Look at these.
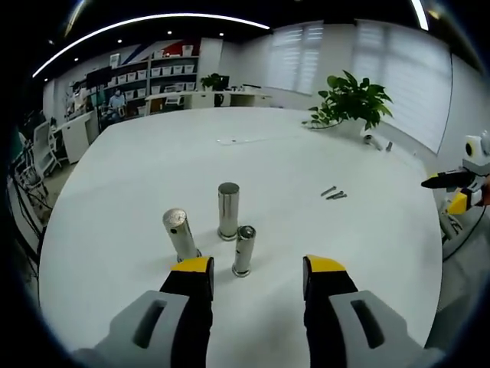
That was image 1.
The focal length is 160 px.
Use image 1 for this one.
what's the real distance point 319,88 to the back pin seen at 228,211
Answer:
319 cm
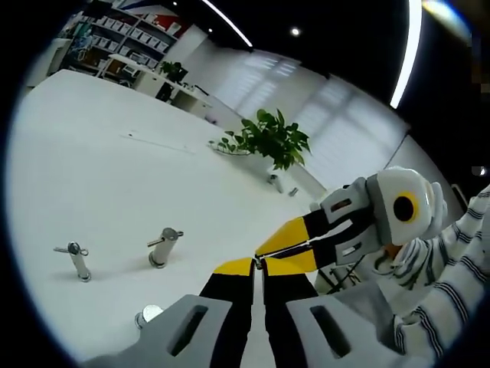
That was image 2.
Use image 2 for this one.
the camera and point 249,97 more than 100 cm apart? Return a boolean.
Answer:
true
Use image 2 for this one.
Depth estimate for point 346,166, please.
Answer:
Point 346,166 sits about 218 cm away.
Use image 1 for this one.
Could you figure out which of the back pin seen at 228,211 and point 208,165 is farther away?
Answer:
That would be point 208,165.
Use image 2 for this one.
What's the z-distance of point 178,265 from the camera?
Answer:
I'd estimate 19 cm.
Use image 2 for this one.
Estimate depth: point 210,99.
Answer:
Roughly 364 cm from the viewpoint.
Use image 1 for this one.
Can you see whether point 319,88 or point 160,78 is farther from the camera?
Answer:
Point 160,78.
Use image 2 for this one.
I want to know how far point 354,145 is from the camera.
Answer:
Roughly 213 cm from the viewpoint.
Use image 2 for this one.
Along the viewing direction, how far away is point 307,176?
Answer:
Point 307,176 sits about 244 cm away.
